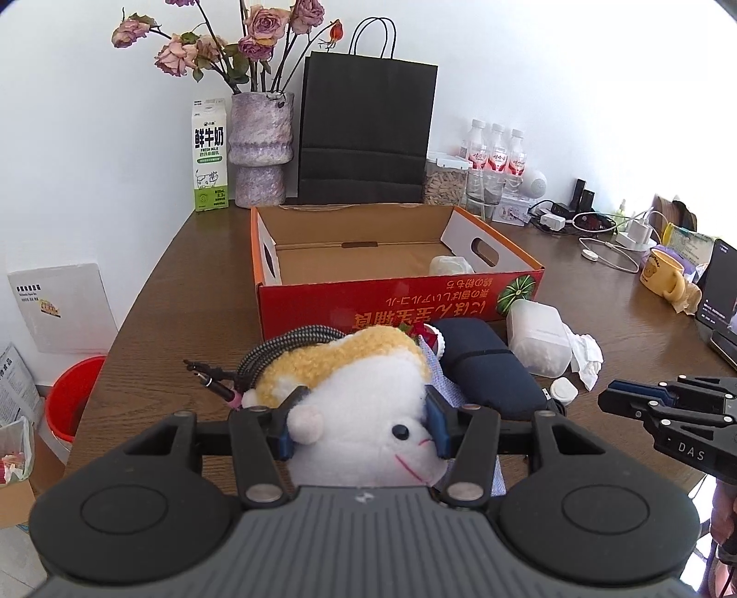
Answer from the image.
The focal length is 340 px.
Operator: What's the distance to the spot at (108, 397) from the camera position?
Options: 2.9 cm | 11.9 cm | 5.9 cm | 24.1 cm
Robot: 24.1 cm
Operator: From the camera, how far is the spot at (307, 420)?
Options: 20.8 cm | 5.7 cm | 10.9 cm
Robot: 10.9 cm
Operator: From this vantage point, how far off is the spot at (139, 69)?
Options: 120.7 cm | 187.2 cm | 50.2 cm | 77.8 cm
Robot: 50.2 cm
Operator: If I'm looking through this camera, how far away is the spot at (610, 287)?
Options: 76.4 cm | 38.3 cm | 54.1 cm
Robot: 54.1 cm
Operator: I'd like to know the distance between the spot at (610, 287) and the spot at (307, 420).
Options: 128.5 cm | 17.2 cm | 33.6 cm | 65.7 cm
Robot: 65.7 cm
